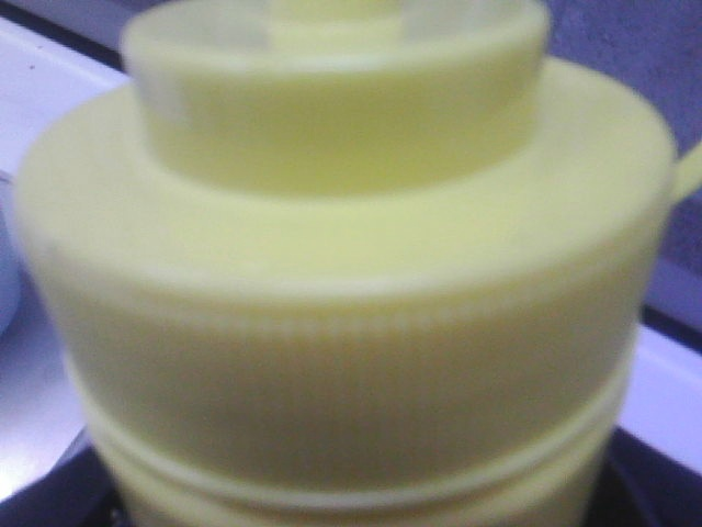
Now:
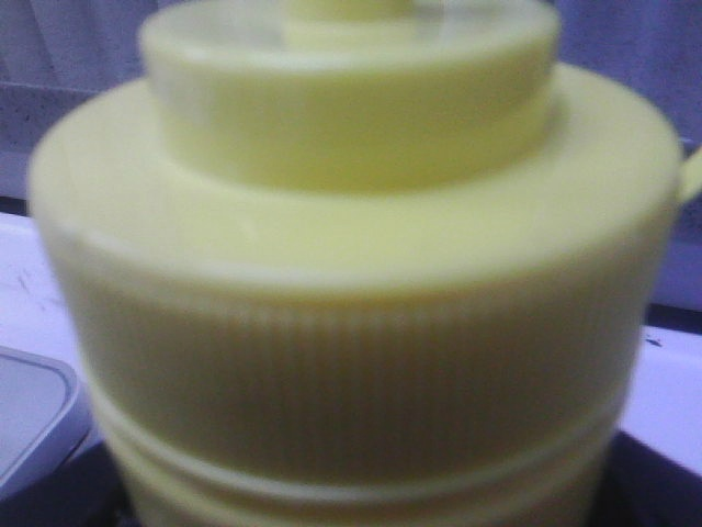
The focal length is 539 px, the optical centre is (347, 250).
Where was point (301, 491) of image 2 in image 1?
moved
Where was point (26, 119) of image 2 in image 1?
out of view
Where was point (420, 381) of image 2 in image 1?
on the gripper
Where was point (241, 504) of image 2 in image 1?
on the gripper
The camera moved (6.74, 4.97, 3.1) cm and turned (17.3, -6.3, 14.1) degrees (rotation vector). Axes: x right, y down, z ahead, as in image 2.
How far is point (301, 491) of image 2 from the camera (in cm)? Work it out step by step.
Match in image 1: it moved, so can't triangulate
Estimated depth ≈ 7.3 cm
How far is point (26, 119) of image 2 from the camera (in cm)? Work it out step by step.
Match in image 1: out of view, so can't triangulate
Estimated depth ≈ 32.6 cm
